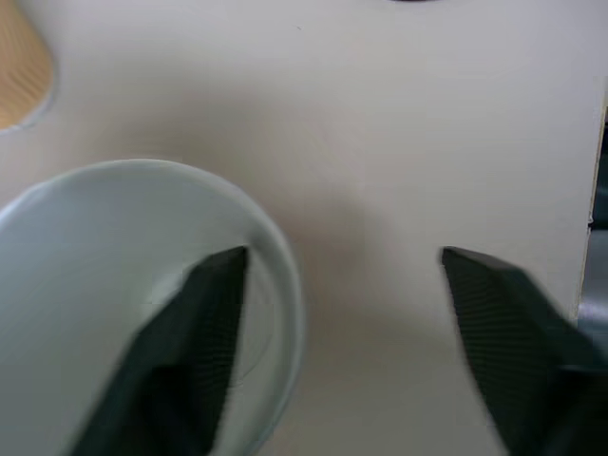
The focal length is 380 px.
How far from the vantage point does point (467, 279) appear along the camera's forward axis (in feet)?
0.295

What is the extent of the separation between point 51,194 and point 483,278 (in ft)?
0.356

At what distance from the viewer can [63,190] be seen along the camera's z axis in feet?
0.320

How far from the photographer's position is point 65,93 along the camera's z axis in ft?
0.621

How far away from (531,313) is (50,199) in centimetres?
11.3

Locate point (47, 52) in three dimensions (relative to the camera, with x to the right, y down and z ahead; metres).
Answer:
(-0.130, -0.090, 0.189)

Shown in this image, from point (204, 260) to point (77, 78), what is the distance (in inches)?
6.44

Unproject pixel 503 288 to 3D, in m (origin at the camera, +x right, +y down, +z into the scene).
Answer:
(0.039, 0.012, 0.074)

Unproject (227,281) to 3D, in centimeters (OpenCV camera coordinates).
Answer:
(-1.6, 1.1, 8.0)

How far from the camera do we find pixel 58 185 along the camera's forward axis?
98mm

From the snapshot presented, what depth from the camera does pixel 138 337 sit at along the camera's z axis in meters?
0.065

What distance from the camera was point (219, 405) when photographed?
0.243 feet

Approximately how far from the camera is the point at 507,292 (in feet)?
0.237

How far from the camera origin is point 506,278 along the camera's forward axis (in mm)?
75

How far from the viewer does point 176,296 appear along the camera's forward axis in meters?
0.071
